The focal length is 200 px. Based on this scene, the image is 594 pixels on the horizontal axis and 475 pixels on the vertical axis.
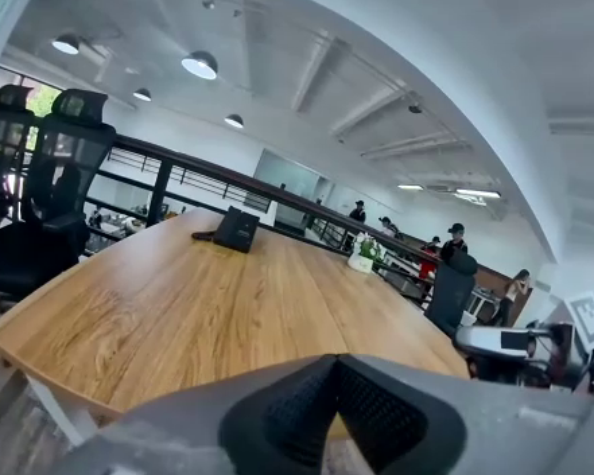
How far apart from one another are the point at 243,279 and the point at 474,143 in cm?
228.3

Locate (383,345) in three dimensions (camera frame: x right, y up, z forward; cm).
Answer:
(20.4, -26.2, 42.5)

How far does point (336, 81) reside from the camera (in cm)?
389.0

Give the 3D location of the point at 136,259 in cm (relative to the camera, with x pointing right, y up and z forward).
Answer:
(-36.0, -4.3, 40.4)

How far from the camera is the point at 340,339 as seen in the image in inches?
15.87

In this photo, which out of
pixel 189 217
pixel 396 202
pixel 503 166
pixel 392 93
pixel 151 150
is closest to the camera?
pixel 189 217

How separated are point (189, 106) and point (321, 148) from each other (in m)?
4.53

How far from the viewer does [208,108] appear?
5827 millimetres

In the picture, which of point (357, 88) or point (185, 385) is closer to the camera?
point (185, 385)

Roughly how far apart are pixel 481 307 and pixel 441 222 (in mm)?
2919

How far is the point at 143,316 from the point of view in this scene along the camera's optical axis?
271 mm

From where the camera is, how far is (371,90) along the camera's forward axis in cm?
362.8

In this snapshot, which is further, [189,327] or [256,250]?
[256,250]

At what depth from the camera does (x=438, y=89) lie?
1.14m

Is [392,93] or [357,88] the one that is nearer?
[392,93]

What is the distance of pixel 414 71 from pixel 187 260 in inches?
70.90

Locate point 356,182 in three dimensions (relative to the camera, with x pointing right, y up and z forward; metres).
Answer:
(2.014, 1.939, 6.731)

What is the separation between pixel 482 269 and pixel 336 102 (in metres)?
6.02

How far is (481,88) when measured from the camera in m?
1.21

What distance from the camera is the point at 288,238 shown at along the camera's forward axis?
1163mm

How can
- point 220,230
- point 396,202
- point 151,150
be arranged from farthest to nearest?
point 396,202, point 151,150, point 220,230

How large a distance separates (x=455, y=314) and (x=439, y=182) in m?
5.19

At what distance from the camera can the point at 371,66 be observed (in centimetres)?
236.2
